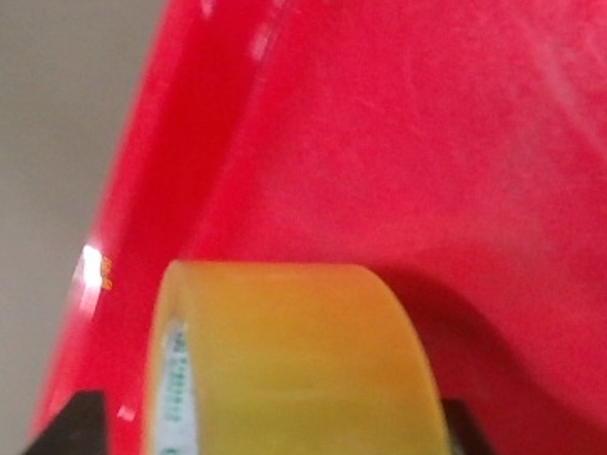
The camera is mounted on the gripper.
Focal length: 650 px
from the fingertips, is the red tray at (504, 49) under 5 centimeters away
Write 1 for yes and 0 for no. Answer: 0
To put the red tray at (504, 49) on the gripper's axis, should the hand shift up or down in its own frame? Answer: up
